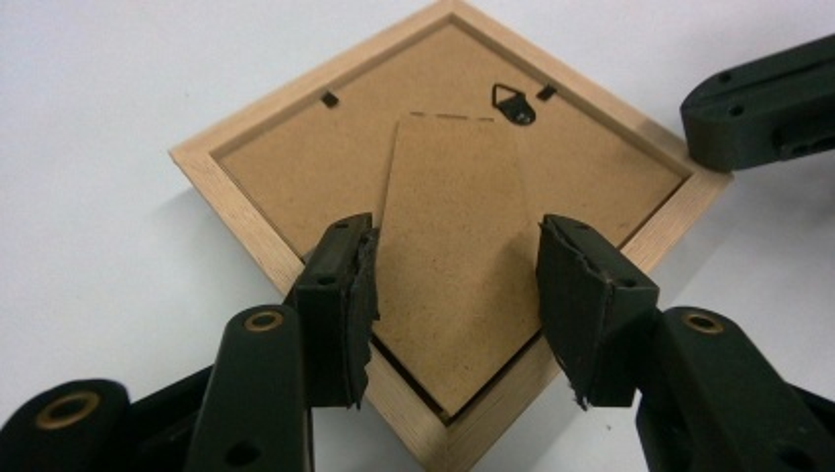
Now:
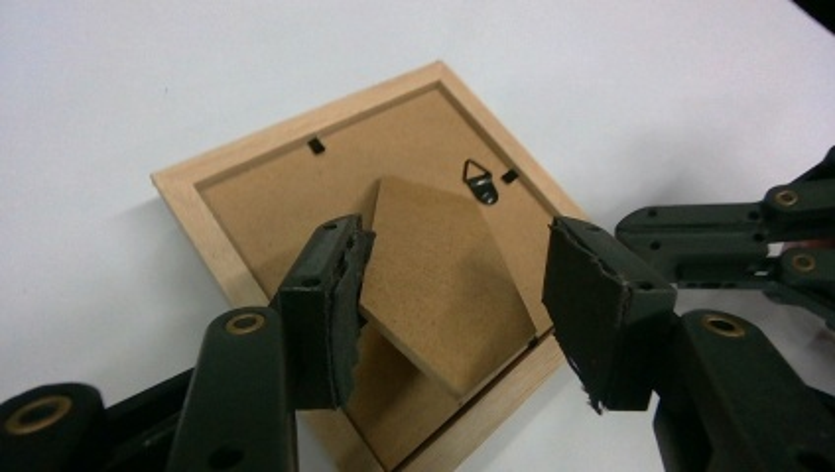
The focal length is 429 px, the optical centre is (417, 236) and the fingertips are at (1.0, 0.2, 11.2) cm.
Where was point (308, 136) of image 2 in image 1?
[319, 91]
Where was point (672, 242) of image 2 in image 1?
[760, 100]
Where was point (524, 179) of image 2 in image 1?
[564, 92]
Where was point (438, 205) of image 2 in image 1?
[463, 140]
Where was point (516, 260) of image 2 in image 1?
[568, 176]
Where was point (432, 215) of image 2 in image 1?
[457, 151]
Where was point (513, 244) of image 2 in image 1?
[560, 161]
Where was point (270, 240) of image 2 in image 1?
[291, 195]
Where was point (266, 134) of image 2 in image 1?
[276, 95]
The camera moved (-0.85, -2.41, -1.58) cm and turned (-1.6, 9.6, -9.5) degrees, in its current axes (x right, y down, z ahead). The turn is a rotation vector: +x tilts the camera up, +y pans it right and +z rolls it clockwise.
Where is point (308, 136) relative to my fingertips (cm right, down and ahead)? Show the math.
In image 1: (319, 91)
Lens distortion: small
Corrected for the turn = (319, 91) rotated by (1.6, -9.6, 9.5) degrees = (267, 49)
Disparity in y = 49 - 136 = -87 px
Pixels from centre = 49 - 236 = -187 px
Depth = (focal length * move down - pixels from centre * move ahead) / disparity = (429 * (-2.41) - (-187) * (-1.58)) / (-87) = (-1033.89 - 295.46) / (-87) = -1329.35 / (-87) = 15.3 cm
Right of the camera = (x - centre x) * depth / focal length = (308 - 417) * 15.3 / 429 = -3.9 cm
Down from the camera = (y - centre y) * depth / focal length = (136 - 236) * 15.3 / 429 = -3.6 cm
Offset = (right, down, depth) - fingertips = (-3.9, -3.6, 15.3) - (1.0, 0.2, 11.2) = (-4.9, -3.8, 4.1) cm
If I closed now, would that point be between the fingertips? no
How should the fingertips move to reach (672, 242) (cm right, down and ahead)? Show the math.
In image 1: (760, 100)
Lens distortion: small
Corrected for the turn = (760, 100) rotated by (1.6, -9.6, 9.5) degrees = (673, 150)
Disparity in y = 150 - 242 = -92 px
Pixels from centre = 150 - 236 = -86 px
Depth = (focal length * move down - pixels from centre * move ahead) / disparity = (429 * (-2.41) - (-86) * (-1.58)) / (-92) = (-1033.89 - 135.88) / (-92) = -1169.77 / (-92) = 12.7 cm
Right of the camera = (x - centre x) * depth / focal length = (672 - 417) * 12.7 / 429 = 7.5 cm
Down from the camera = (y - centre y) * depth / focal length = (242 - 236) * 12.7 / 429 = 0.2 cm
Offset = (right, down, depth) - fingertips = (7.5, 0.2, 12.7) - (1.0, 0.2, 11.2) = (6.5, 0.0, 1.5) cm
If I closed now, would that point be between the fingertips? no
